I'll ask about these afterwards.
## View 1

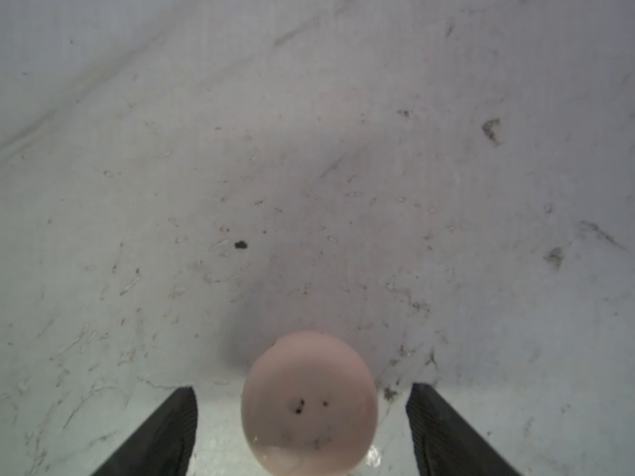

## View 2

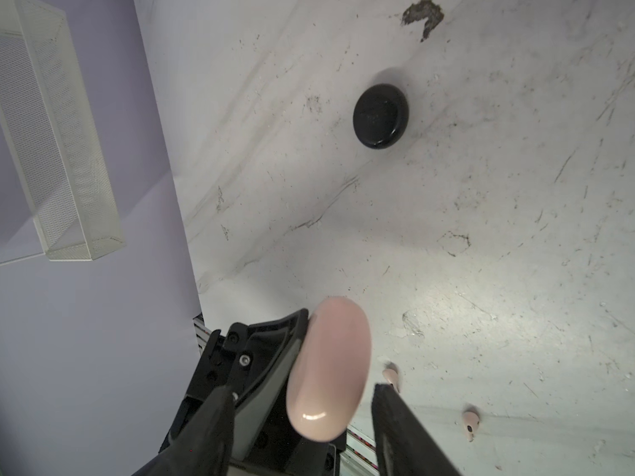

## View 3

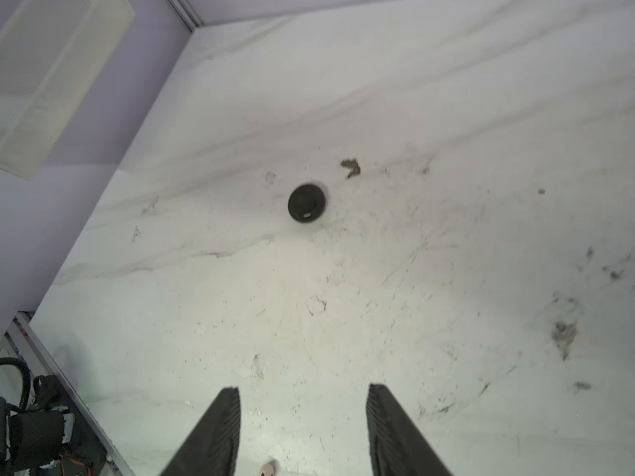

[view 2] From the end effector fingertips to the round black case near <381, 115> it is 21.5 cm.
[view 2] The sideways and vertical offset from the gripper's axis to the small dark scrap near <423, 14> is 9.2 cm to the right and 13.5 cm up.
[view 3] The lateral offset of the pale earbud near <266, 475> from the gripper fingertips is 3.4 cm to the left.
